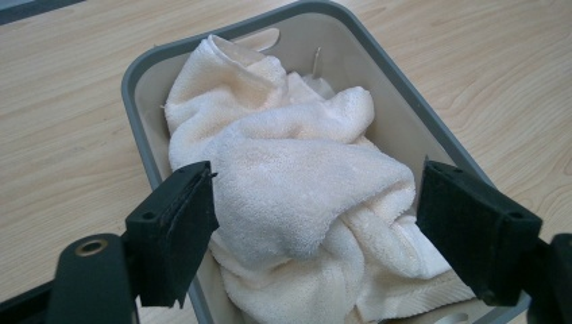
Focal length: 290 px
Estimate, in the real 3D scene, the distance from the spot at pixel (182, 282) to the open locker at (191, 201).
open locker not visible
Estimate the distance between the camera and the cream towel at (297, 196).
147 millimeters
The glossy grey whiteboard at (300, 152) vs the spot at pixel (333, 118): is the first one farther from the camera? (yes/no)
not in frame
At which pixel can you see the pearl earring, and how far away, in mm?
not in view
The spot at pixel (549, 161) and the spot at pixel (484, 257): distance?
318 millimeters
